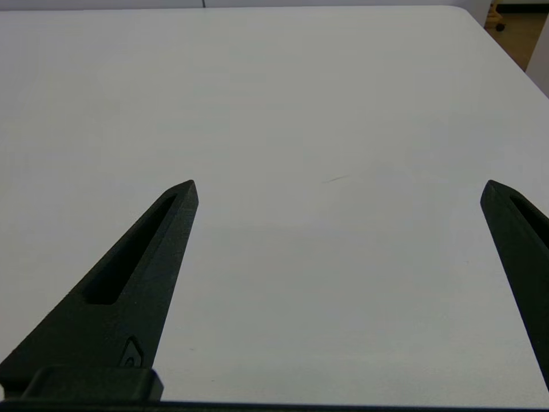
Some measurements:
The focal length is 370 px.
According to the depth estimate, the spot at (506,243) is 111 mm from the camera.
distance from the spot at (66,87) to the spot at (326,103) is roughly 313 mm
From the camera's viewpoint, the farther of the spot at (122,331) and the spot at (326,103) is the spot at (326,103).
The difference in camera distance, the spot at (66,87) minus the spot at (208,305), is 196 mm.
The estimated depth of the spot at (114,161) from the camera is 372 mm.
